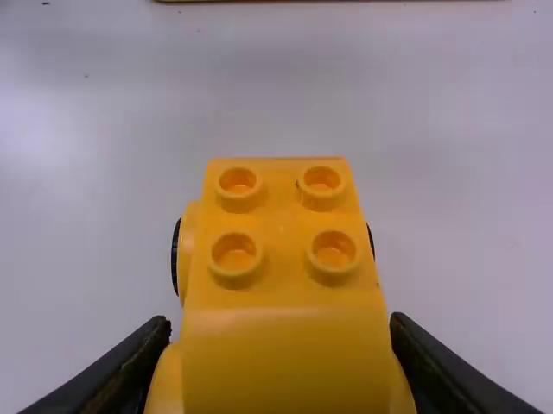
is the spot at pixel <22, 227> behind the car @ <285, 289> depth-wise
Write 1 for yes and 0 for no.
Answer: 1
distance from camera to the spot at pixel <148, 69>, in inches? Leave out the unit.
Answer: 9.3
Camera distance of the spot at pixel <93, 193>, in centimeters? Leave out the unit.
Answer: 15.5
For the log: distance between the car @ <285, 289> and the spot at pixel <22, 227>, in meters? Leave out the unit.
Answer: 0.137
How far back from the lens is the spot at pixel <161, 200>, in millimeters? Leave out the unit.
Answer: 152
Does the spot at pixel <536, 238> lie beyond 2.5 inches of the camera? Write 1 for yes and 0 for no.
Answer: 1
